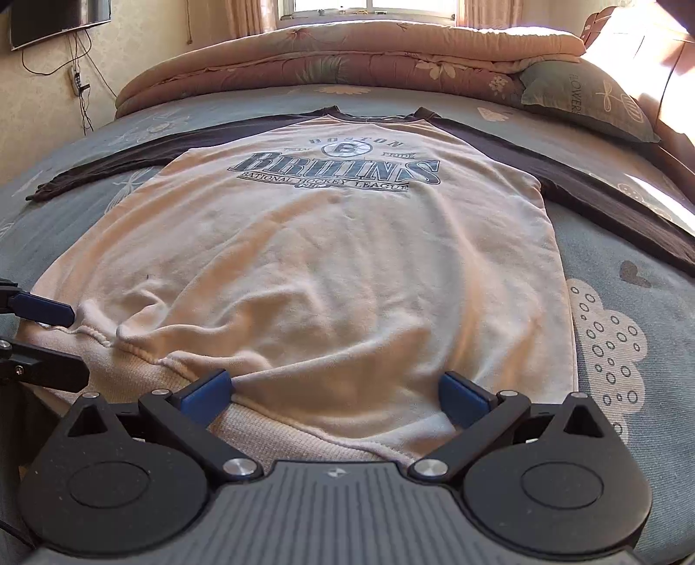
What depth would a depth sensor at the camera report for the spot at pixel (500, 412), in cm?
=> 7.8 cm.
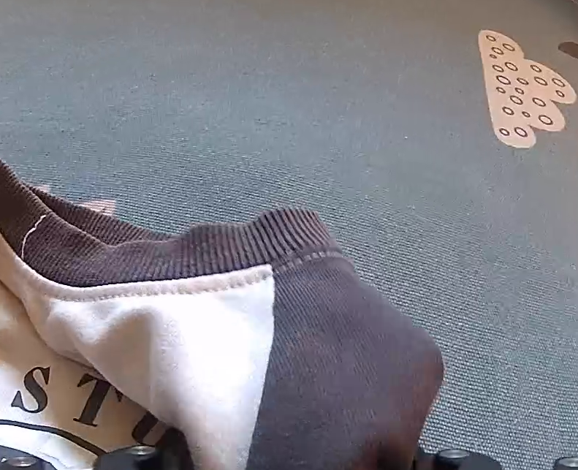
What depth would a depth sensor at the camera report for the spot at pixel (550, 77), in cm?
=> 33.7 cm.
